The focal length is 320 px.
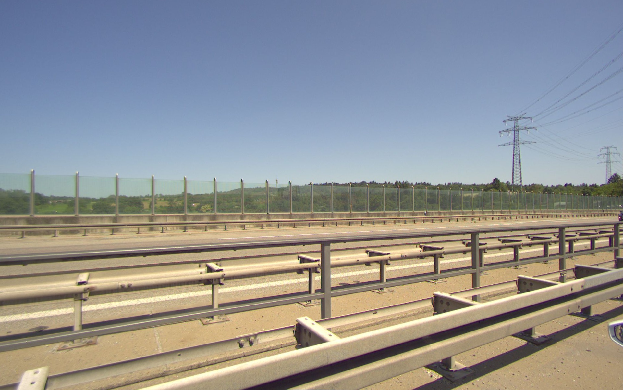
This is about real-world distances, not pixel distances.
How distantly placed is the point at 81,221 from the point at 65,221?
2.25ft

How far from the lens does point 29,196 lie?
1767cm

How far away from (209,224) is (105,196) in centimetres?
645

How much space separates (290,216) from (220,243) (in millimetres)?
11688

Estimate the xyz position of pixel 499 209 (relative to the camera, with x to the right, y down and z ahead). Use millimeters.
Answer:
(23791, 1468, 41046)

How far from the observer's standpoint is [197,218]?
20.9 meters

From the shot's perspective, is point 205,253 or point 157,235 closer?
point 205,253

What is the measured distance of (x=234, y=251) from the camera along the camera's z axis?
10482 millimetres

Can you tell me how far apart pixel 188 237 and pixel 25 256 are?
23.1 ft

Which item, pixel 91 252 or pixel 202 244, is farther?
pixel 202 244

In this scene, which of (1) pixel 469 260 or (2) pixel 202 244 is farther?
(2) pixel 202 244

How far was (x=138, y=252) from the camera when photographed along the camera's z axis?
10.6m

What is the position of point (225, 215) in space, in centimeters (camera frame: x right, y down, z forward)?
(-640, 128, 2302)

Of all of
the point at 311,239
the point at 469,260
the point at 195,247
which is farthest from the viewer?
the point at 311,239

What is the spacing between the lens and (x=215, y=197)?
74.8 feet

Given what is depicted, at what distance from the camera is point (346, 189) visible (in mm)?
28832

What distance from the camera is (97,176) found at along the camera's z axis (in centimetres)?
1934

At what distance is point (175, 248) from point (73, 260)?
308cm

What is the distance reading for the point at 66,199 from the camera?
723 inches

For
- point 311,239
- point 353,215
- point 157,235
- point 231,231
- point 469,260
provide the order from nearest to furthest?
point 469,260, point 311,239, point 157,235, point 231,231, point 353,215

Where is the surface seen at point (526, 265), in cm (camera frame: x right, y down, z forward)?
(469, 144, 703)

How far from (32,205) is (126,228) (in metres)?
4.74

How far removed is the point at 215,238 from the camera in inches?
599
